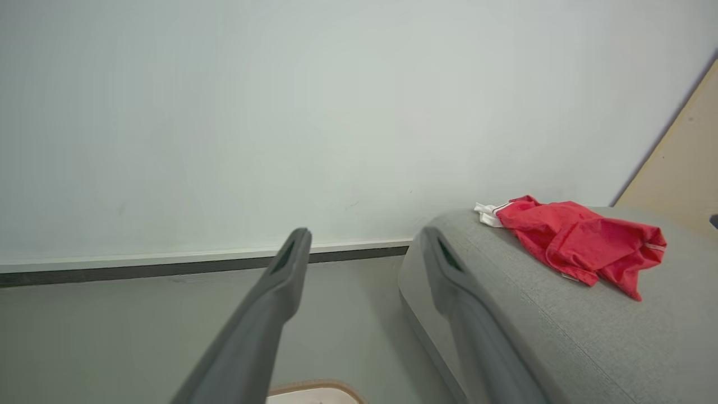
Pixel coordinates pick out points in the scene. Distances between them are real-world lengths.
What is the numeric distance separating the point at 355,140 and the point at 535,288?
496 mm

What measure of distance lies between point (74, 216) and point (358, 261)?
0.72m

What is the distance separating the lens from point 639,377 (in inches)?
12.85

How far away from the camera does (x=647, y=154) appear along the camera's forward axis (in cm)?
130.7

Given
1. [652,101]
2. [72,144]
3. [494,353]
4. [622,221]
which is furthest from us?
[652,101]

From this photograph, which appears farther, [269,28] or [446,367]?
[446,367]

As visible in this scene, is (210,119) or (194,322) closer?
(210,119)

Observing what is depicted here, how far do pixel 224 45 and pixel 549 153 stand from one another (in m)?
1.09

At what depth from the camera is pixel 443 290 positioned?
82mm

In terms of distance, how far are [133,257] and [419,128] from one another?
2.568 ft

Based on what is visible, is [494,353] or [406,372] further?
[406,372]

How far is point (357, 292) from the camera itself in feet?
2.63

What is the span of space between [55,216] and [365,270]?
2.500ft

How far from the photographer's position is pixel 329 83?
59.4 centimetres

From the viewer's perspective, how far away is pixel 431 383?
2.011 ft

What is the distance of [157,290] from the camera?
0.65m

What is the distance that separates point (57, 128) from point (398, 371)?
0.83 meters

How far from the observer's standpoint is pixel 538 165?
1017 millimetres

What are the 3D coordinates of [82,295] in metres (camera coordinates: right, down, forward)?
(-0.627, 0.187, 0.584)

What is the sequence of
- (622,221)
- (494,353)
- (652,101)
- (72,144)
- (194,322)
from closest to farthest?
1. (494,353)
2. (622,221)
3. (72,144)
4. (194,322)
5. (652,101)

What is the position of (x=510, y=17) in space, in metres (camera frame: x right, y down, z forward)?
(0.375, -0.488, 0.660)

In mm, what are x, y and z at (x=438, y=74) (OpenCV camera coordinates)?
(196, -347, 675)

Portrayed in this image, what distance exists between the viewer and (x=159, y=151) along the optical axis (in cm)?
54.2
